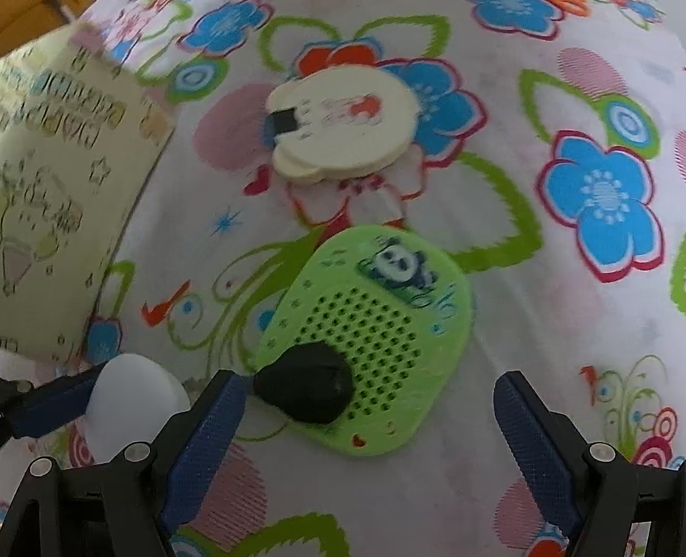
The surface at 186,367 from the surface at 611,26, distance?
=> roughly 38.0 centimetres
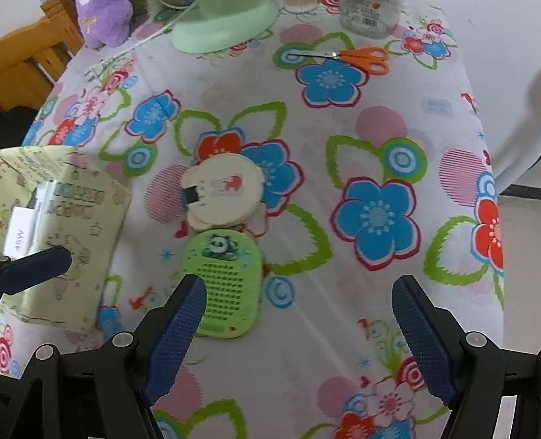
The surface at 148,288 from the surface at 192,32, distance?
=> roughly 35.5 centimetres
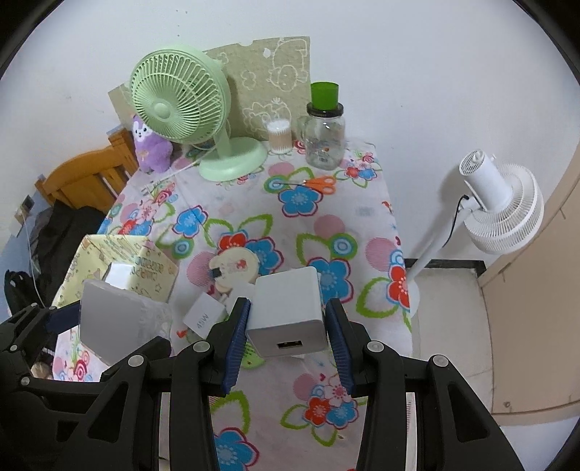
The surface at 117,278 from the surface at 440,213, distance?
=> roughly 100.9 centimetres
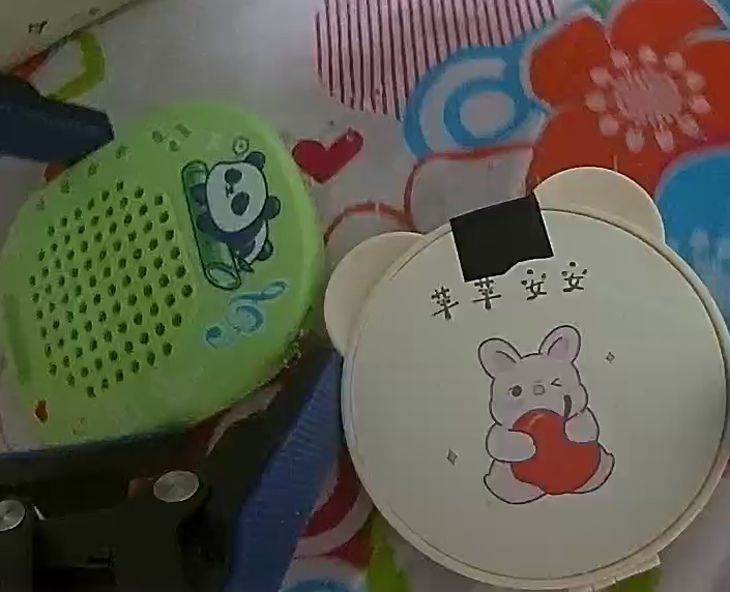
The surface at 464,272 from the surface at 554,37, distance?
=> roughly 6.8 centimetres
